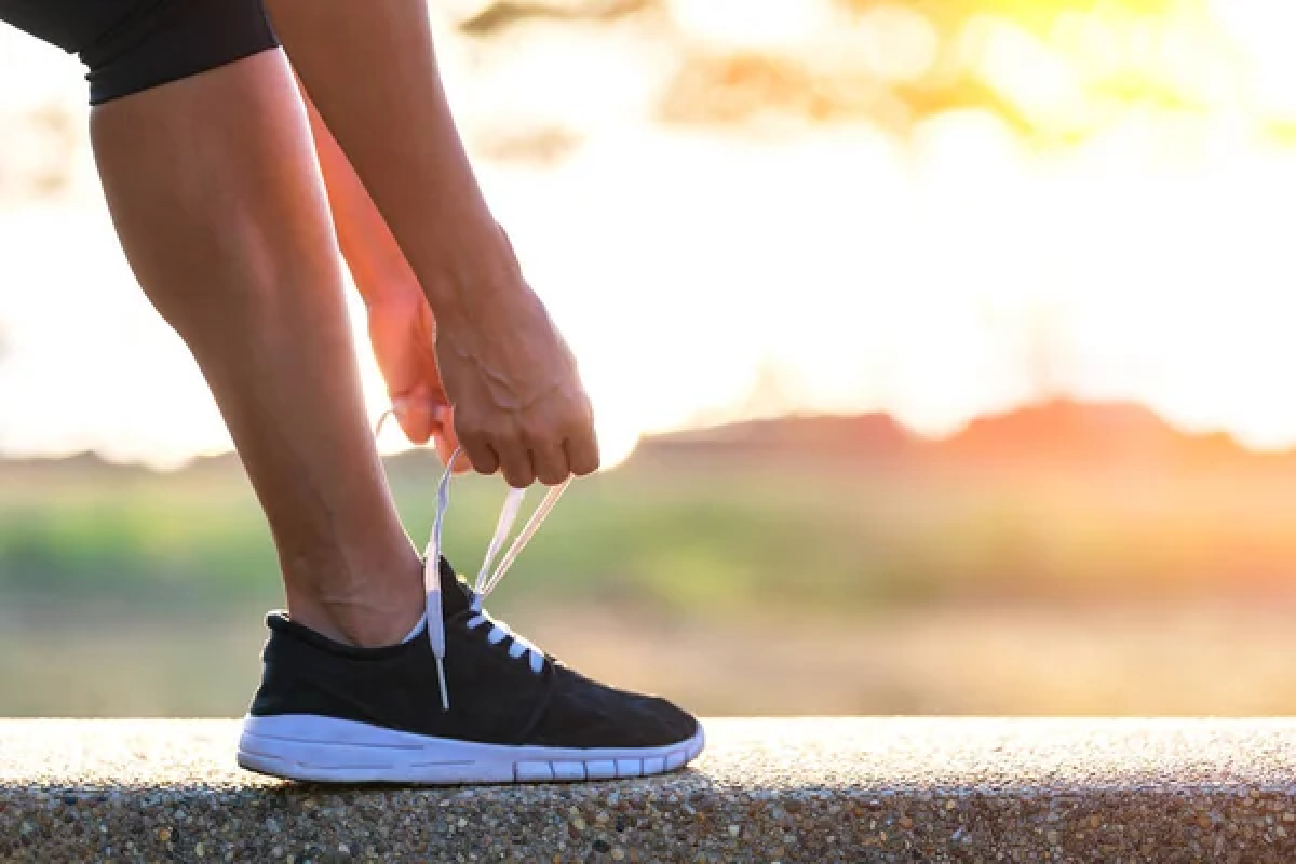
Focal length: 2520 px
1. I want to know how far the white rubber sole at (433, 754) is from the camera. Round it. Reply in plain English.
It's roughly 1.5 metres from the lens.
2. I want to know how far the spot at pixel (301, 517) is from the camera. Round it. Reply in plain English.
It's roughly 1.5 metres from the lens.
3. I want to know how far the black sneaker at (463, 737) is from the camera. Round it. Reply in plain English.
It's roughly 1.5 metres from the lens.
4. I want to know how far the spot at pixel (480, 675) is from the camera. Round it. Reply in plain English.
It's roughly 1.5 metres from the lens.
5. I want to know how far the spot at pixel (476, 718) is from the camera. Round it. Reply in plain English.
It's roughly 1.5 metres from the lens.
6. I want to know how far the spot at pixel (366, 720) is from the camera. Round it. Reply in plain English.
It's roughly 1.5 metres from the lens.
